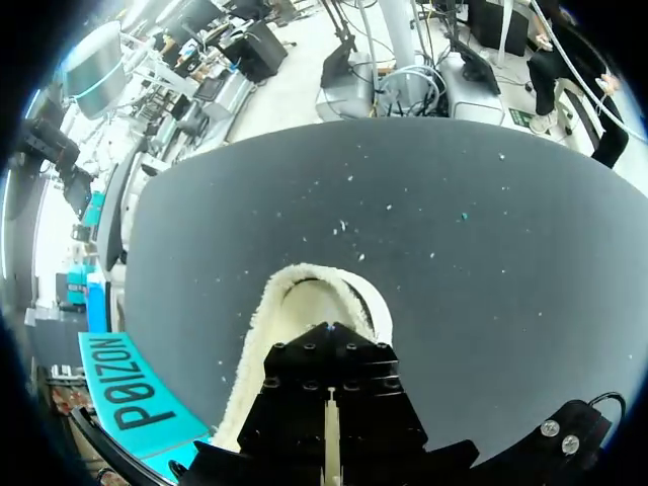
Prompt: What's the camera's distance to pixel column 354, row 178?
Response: 15.6 centimetres

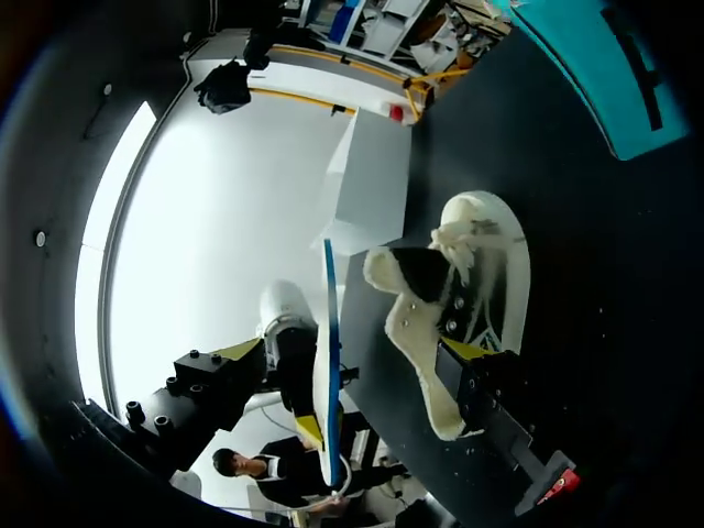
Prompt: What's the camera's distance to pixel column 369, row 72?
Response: 160.9 centimetres

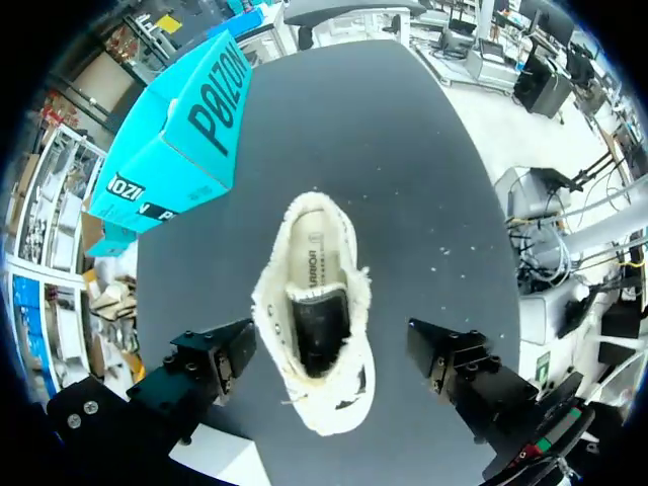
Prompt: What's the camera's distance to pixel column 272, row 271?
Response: 17.6 centimetres

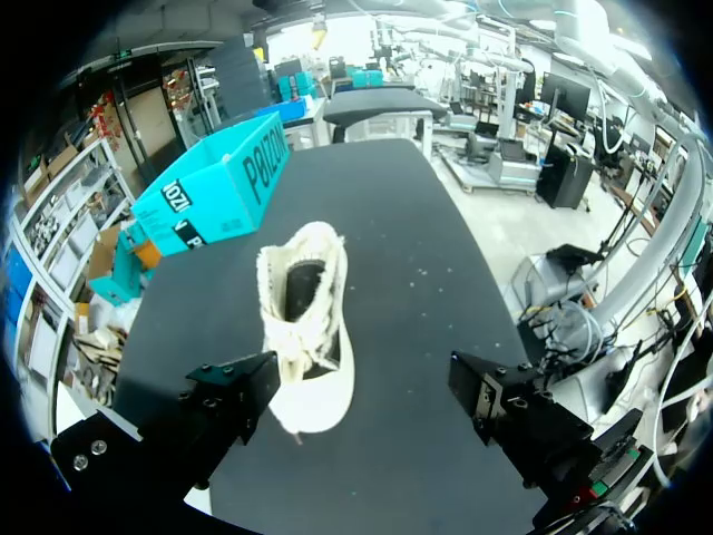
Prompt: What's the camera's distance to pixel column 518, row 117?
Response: 144.7 centimetres

